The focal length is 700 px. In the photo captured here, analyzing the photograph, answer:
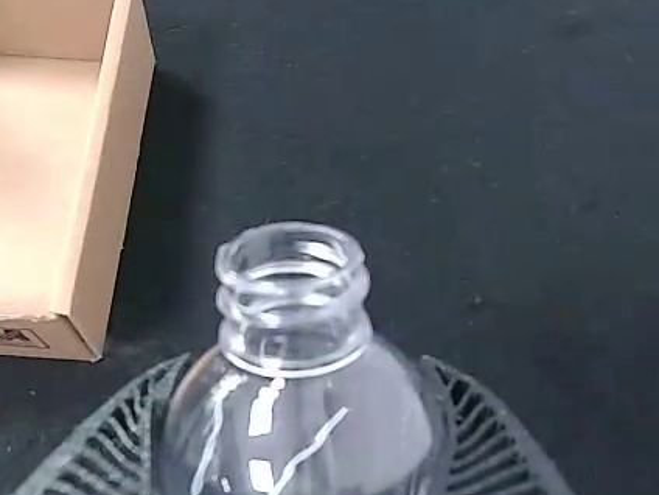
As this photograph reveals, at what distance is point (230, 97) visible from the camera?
0.347 meters

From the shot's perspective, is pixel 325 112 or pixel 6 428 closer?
pixel 6 428

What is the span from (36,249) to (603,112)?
0.271m

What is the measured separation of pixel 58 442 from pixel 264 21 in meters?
0.229

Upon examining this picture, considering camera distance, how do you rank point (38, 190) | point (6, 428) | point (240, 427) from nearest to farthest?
point (240, 427) < point (6, 428) < point (38, 190)

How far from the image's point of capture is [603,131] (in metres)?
0.342

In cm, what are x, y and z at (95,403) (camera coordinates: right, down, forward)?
(-9.3, 6.2, 27.5)

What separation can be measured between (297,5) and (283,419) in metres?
0.299

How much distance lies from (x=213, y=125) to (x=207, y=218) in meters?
0.051

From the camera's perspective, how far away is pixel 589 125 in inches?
13.51

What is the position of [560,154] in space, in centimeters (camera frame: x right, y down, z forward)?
(10.7, -4.3, 33.5)

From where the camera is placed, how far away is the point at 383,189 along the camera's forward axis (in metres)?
0.325

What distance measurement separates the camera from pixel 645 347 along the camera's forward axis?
11.52 inches

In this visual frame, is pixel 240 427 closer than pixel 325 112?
Yes

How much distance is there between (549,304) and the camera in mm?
301

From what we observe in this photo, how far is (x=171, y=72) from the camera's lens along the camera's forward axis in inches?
13.91

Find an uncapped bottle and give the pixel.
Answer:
(294, 294)

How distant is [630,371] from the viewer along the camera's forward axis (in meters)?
0.288
